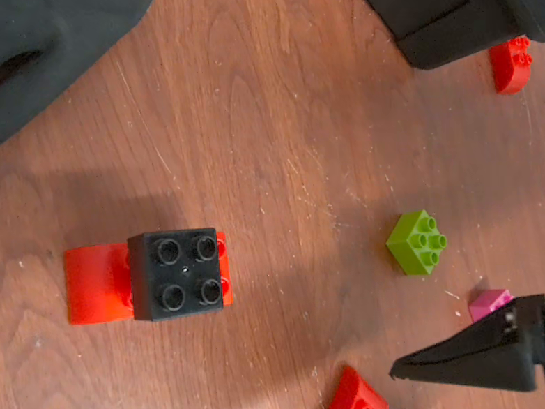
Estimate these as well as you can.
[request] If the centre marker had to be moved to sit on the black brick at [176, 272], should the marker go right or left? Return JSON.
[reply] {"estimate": "left"}
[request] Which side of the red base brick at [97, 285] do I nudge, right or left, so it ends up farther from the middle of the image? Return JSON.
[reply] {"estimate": "right"}
